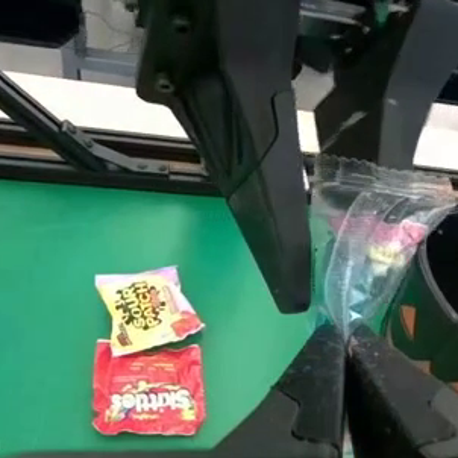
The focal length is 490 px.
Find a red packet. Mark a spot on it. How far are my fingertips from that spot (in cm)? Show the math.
Where the fingertips would meet: at (338, 355), depth ~ 10.9 cm
Red packet: at (147, 385), depth ~ 36.8 cm
Forward = object depth - fingertip depth = 36.8 - 10.9 = 25.9 cm
Right of the fingertips ~ -11.7 cm
Down from the fingertips ~ 6.7 cm
Straight-line distance = sqrt(forward**2 + right**2 + down**2) = sqrt(25.9**2 + (-11.7)**2 + 6.7**2) = 29.2 cm
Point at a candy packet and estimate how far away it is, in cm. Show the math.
Pixel: (150, 310)
Edges: (142, 273), (159, 344)
Span in pixels = sqrt((159 - 142)**2 + (344 - 273)**2) = 73 px
Physical span ~ 6.1 cm
Distance = focal length * physical span / span in pixels = 490 * 6.1 / 73 = 40.9 cm
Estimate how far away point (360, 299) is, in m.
0.11
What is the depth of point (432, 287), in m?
0.32
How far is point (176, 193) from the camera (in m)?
0.52
